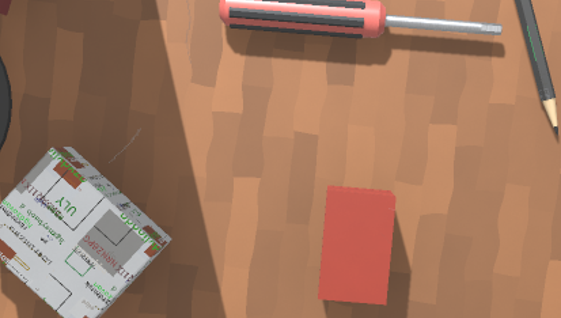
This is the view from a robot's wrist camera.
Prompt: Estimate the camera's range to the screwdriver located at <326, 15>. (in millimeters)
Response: 381 millimeters, roughly.

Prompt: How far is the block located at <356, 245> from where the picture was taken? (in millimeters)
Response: 365 millimeters, roughly.

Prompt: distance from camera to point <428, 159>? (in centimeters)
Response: It's roughly 39.9 centimeters from the lens.

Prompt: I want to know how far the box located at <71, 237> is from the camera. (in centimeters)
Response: Maybe 38.0 centimeters.

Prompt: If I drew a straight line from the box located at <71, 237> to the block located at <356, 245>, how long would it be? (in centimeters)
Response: Roughly 13.1 centimeters.

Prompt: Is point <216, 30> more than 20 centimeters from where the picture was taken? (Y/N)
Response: Y

